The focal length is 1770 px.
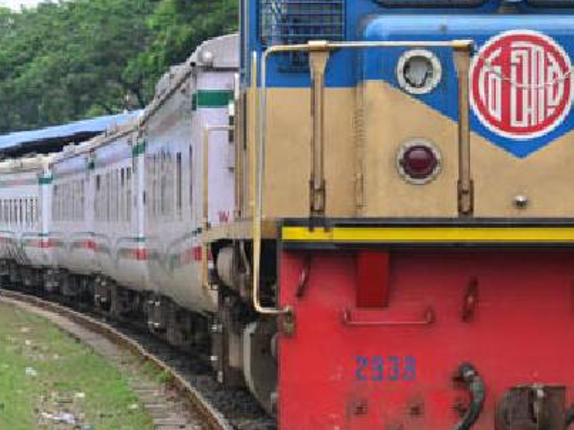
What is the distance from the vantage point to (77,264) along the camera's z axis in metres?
31.5

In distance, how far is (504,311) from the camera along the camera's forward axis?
28.5 ft

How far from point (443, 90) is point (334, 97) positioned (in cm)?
60

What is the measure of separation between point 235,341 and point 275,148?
9.78ft

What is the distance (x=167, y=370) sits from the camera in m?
20.2

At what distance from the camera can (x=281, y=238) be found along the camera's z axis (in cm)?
864

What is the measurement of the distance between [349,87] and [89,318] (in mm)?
22952

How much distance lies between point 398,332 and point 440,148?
92 cm

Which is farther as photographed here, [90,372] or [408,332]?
[90,372]

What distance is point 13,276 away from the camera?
4404 cm

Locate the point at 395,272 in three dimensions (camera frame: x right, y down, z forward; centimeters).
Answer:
(52, 28, 865)

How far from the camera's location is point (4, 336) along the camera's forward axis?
2812 centimetres

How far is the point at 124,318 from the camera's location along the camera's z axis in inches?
1167

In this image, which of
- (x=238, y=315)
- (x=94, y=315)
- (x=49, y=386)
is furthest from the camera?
(x=94, y=315)

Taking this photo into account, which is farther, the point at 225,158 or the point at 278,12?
the point at 225,158

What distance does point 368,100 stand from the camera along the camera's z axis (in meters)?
8.83

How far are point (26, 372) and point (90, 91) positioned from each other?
49.9 meters

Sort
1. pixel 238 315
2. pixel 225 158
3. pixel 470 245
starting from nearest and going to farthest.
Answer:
pixel 470 245, pixel 238 315, pixel 225 158

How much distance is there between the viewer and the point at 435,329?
866 cm

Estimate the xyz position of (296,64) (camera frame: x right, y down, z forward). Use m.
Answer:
(0.05, -0.83, 9.75)

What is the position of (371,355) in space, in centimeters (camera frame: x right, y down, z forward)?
(40, 68, 861)

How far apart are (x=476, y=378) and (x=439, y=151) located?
1.12 m
